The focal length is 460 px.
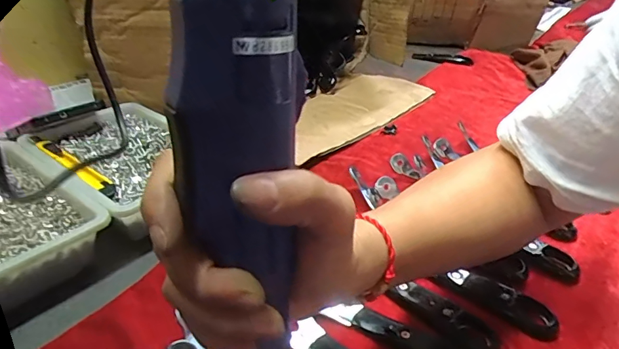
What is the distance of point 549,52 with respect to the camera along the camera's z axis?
0.923 metres

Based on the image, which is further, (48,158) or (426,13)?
(426,13)

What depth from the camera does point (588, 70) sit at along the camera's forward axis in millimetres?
277

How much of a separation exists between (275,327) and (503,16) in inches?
37.68

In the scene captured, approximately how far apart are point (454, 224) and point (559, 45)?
81.9cm

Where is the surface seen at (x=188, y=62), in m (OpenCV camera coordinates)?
(-0.040, -0.037, 0.153)

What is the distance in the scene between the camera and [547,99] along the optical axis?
0.309 m

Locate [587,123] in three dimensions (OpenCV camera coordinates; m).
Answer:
(0.171, -0.031, 0.282)

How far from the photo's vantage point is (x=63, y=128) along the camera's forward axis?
21.53 inches

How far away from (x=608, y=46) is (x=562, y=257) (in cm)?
22.2

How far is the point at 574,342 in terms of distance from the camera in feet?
1.161

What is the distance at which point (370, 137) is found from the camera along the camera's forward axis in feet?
2.063

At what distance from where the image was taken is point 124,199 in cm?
45.1

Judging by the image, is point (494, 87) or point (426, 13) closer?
point (494, 87)

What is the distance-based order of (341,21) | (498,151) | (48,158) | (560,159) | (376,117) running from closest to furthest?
(560,159), (498,151), (48,158), (376,117), (341,21)

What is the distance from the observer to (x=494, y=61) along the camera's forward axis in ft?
3.016

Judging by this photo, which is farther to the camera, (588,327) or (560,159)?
(588,327)

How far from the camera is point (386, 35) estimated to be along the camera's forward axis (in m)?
0.741

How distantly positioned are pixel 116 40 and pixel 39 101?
0.177 meters

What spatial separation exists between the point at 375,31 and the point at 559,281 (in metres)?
0.507

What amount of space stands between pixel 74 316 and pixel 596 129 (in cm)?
40.4

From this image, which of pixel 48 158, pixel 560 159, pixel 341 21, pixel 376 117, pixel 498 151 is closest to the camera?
pixel 560 159

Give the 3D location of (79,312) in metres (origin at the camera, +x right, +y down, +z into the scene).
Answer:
(-0.189, 0.113, 0.375)
